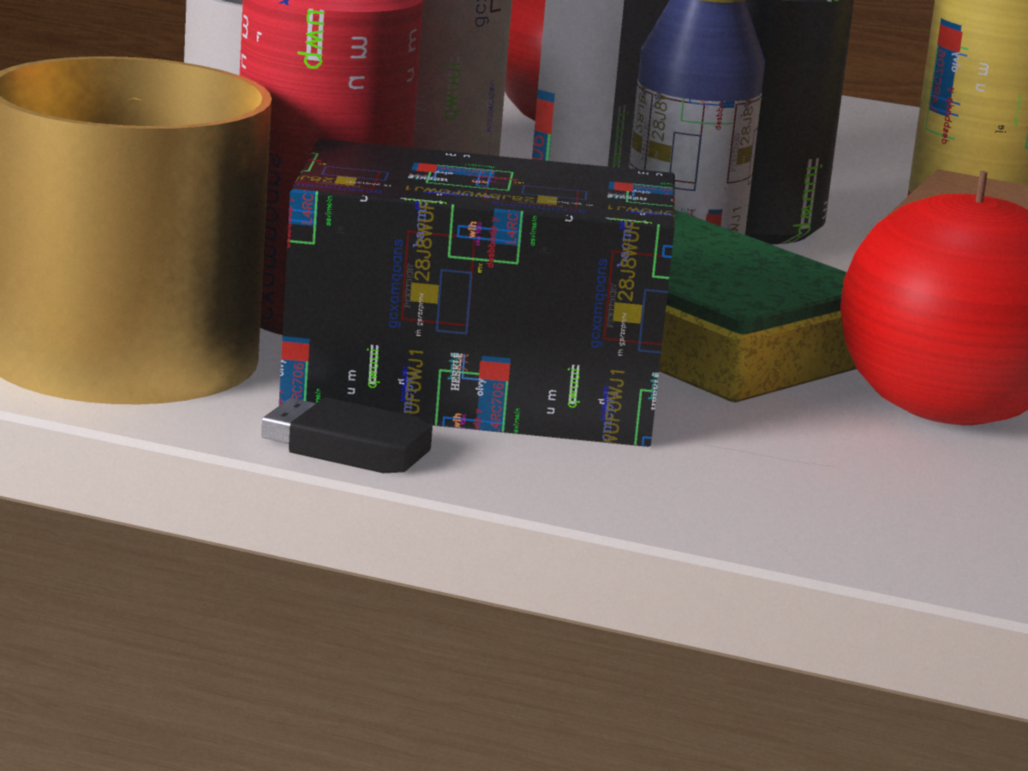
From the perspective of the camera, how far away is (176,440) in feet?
2.60

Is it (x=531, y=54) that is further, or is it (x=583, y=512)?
(x=531, y=54)

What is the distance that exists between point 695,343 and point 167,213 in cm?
18.8

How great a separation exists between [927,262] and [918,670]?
6.11 inches

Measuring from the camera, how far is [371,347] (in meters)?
0.81

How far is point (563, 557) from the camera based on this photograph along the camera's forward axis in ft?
2.48

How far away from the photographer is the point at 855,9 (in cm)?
416.2

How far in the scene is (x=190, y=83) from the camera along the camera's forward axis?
2.850 ft

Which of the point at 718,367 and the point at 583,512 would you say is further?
the point at 718,367

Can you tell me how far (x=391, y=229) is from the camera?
0.80 meters

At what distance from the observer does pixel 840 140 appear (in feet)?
3.97

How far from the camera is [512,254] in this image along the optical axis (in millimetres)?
801

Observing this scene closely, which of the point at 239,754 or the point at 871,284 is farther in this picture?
the point at 239,754

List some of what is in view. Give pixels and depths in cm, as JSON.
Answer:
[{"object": "box", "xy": [479, 289], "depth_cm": 80.5}, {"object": "mug", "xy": [131, 228], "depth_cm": 79.8}]

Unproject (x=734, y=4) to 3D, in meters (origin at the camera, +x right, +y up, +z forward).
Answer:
(0.083, 0.143, 0.962)

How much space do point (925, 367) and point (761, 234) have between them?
0.704 ft

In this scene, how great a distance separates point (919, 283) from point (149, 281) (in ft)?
0.81

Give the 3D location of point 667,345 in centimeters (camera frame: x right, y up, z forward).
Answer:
(5.3, 1.4, 88.1)
